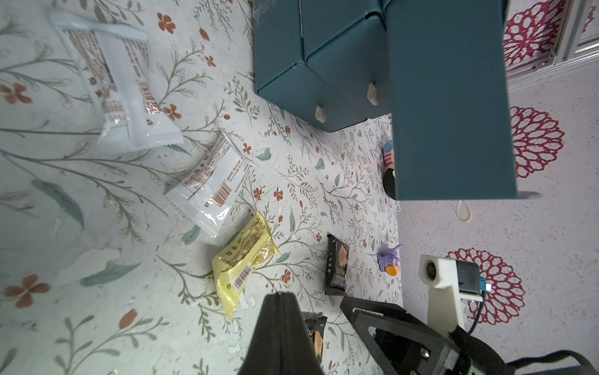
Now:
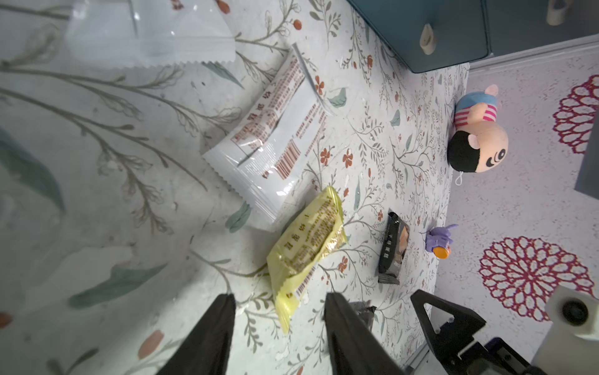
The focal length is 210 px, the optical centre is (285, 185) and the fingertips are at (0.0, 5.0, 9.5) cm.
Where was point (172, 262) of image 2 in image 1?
[144, 262]
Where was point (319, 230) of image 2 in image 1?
[249, 240]
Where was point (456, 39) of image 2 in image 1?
[338, 113]
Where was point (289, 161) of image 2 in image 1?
[223, 195]
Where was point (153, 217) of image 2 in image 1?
[133, 232]
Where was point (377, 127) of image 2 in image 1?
[303, 171]
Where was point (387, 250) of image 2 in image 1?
[329, 266]
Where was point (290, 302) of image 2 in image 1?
[231, 294]
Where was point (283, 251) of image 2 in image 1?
[223, 256]
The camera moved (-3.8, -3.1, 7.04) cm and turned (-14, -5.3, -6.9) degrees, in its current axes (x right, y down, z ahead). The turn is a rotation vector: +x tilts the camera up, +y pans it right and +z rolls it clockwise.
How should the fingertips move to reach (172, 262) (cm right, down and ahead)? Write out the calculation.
Same point in image 1: (144, 262)
Lens distortion: small
Corrected for the turn = (144, 262) rotated by (14, 5.3, 6.9) degrees = (172, 191)
Shift in y = 191 - 262 = -71 px
Pixels from centre = 191 - 185 = 6 px
Depth = (focal length * move down - pixels from centre * move ahead) / shift = (210 * (-3.1) - 6 * 7.04) / (-71) = (-651 - 42.24) / (-71) = -693.24 / (-71) = 9.8 cm
Right of the camera: about -5.2 cm
Down from the camera: about 3.4 cm
From the fingertips = (right, down, depth) - fingertips = (-5.2, 3.4, 9.8) - (0.0, 5.0, 9.5) = (-5.2, -1.6, 0.3) cm
Between the fingers? no
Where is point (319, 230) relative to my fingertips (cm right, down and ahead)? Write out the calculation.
Same point in image 1: (249, 240)
Lens distortion: small
Corrected for the turn = (249, 240) rotated by (14, 5.3, 6.9) degrees = (267, 184)
Shift in x = 267 - 319 = -52 px
Pixels from centre = 267 - 285 = -18 px
Depth = (focal length * move right - pixels from centre * move ahead) / shift = (210 * (-3.8) - (-18) * 7.04) / (-52) = (-798 - (-126.72)) / (-52) = -671.28 / (-52) = 12.9 cm
Right of the camera: about 2.1 cm
Down from the camera: about 2.6 cm
From the fingertips = (right, down, depth) - fingertips = (2.1, 2.6, 12.9) - (0.0, 5.0, 9.5) = (2.1, -2.4, 3.4) cm
Between the fingers? no
